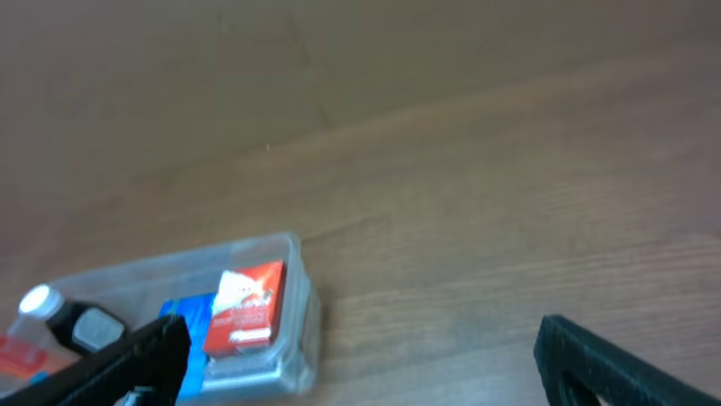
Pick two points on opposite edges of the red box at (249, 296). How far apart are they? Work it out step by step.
Physical size ≈ 8.6 cm
Opposite edges: (237, 351), (256, 266)
Size in pixels = √((256 − 237)² + (351 − 266)²) = 87 px
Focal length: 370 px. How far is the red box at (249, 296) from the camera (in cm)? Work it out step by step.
Distance from the camera = focal length × physical size ÷ size in pixels = 370 × 8.6 ÷ 87 = 36.6 cm
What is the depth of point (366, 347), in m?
0.366
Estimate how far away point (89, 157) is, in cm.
71.6
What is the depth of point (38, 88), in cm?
61.2
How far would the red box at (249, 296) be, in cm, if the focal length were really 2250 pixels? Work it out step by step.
Distance from the camera = focal length × physical size ÷ size in pixels = 2250 × 8.6 ÷ 87 = 222.4 cm
